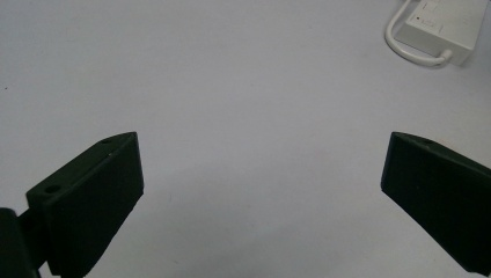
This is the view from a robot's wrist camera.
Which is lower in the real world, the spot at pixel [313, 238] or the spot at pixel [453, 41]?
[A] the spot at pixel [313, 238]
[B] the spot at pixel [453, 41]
[A] the spot at pixel [313, 238]
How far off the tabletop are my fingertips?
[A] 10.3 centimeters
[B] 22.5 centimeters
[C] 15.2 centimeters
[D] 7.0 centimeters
[D] 7.0 centimeters
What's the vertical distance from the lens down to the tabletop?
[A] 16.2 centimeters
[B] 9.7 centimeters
[A] 16.2 centimeters
